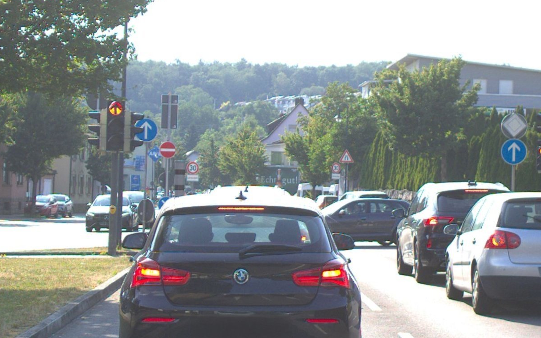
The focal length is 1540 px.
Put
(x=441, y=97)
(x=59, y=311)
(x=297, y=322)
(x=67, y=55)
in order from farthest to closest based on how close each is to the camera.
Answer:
(x=441, y=97), (x=67, y=55), (x=59, y=311), (x=297, y=322)

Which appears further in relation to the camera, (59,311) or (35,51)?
(35,51)

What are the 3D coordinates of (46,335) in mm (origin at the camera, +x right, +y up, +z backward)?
(-2084, -1543, -14271)

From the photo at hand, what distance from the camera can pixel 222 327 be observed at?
10522 mm

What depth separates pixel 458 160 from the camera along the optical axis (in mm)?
68761

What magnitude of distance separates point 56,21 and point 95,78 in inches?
40.6

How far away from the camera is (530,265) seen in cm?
1786

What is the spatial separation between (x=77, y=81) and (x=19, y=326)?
27.9ft

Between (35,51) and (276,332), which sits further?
(35,51)

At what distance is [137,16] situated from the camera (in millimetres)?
22384

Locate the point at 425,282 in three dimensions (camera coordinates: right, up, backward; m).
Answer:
(2.53, -1.85, -25.12)

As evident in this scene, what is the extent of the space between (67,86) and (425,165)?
179 feet

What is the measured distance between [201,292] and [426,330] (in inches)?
244

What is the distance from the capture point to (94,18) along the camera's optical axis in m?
22.5

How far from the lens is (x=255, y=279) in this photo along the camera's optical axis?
10482 millimetres

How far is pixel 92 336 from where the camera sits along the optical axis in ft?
50.8

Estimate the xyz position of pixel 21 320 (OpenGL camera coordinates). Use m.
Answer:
(-2.49, -1.51, -15.35)

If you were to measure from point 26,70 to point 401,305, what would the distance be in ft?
20.8

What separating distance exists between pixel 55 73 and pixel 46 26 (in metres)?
0.84

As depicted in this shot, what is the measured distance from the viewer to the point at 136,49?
22751 millimetres

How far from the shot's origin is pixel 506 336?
1581 centimetres

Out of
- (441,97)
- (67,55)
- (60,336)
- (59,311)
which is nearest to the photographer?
(60,336)

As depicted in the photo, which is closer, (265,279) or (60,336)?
(265,279)
